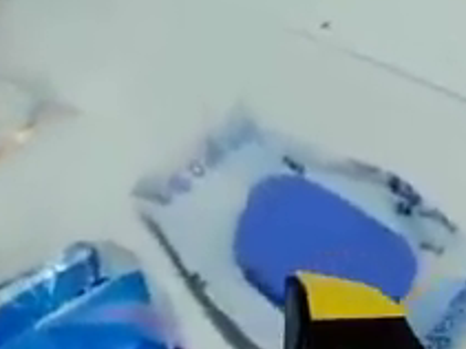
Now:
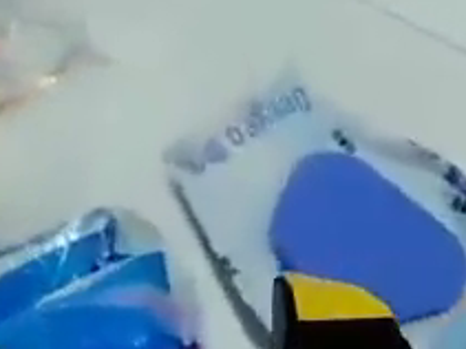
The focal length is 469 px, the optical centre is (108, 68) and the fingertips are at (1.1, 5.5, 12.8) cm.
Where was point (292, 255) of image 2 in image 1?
[255, 266]
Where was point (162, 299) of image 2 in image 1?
[145, 311]
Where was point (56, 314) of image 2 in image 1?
[52, 333]
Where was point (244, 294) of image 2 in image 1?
[216, 303]
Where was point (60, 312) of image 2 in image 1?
[55, 331]
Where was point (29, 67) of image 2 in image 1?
[4, 121]
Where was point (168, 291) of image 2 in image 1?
[150, 303]
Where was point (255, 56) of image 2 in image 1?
[209, 94]
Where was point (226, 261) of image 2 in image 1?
[197, 277]
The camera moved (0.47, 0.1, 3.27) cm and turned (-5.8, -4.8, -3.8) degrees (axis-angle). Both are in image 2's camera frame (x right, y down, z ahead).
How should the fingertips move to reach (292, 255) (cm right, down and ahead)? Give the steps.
Match in image 1: (255, 266)
Lens distortion: too large to triangulate
Depth: about 18.7 cm
Right of the camera: about 8.3 cm
Down from the camera: about 8.4 cm
From the fingertips = (right, down, depth) - fingertips = (8.3, 8.4, 18.7) - (1.1, 5.5, 12.8) = (7.2, 2.9, 5.9) cm
Would the fingertips close on that exact spot? no
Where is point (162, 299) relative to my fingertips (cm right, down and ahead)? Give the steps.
Match in image 1: (145, 311)
Lens distortion: too large to triangulate
Depth: about 17.5 cm
Right of the camera: about 2.2 cm
Down from the camera: about 9.5 cm
From the fingertips = (right, down, depth) - fingertips = (2.2, 9.5, 17.5) - (1.1, 5.5, 12.8) = (1.1, 4.0, 4.7) cm
Would the fingertips close on that exact spot? no
